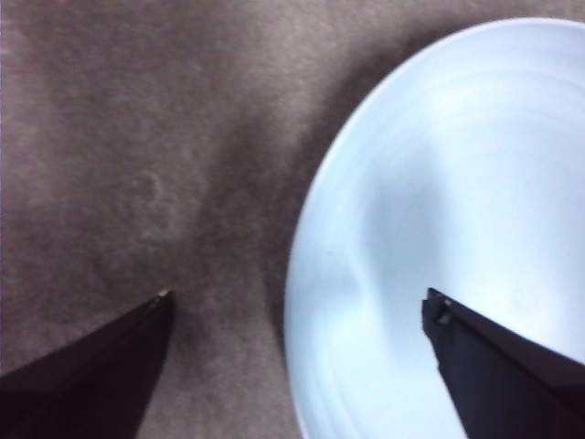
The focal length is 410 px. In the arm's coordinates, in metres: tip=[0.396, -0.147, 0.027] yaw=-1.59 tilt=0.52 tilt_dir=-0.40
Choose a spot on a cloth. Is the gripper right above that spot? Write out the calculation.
Cloth: pixel (169, 127)
Spot straight below the gripper: (297, 303)
Offset right in the image: about -0.043 m
Offset up in the image: about 0.059 m
Image right, in the arm's axes = (cos(yaw), sin(yaw)) = (cos(-1.59), sin(-1.59)) = (-0.019, -1.000)
Image up, in the arm's axes = (-sin(yaw), cos(yaw)) = (1.000, -0.019)
Move = offset right * image right + offset up * image up = -0.043 * (-0.019, -1.000) + 0.059 * (1.000, -0.019) = (0.060, 0.042) m
Goal = tip + move = (0.396, -0.147) + (0.060, 0.042) = (0.456, -0.105) m
Distance to move = sqrt(0.060^2 + 0.042^2) = 0.073 m
Lined up (within 0.02 m)? 0.073 >= 0.02, so no
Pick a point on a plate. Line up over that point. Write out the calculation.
Plate: pixel (448, 187)
Spot straight below the gripper: (297, 303)
Offset right in the image: about 0.060 m
Offset up in the image: about 0.042 m
Image right, in the arm's axes = (cos(yaw), sin(yaw)) = (cos(-1.59), sin(-1.59)) = (-0.019, -1.000)
Image up, in the arm's axes = (-sin(yaw), cos(yaw)) = (1.000, -0.019)
Move = offset right * image right + offset up * image up = 0.060 * (-0.019, -1.000) + 0.042 * (1.000, -0.019) = (0.041, -0.061) m
Goal = tip + move = (0.396, -0.147) + (0.041, -0.061) = (0.437, -0.208) m
Distance to move = sqrt(0.041^2 + (-0.061)^2) = 0.073 m
Lined up to begin with (within 0.02 m)? 0.073 >= 0.02, so no
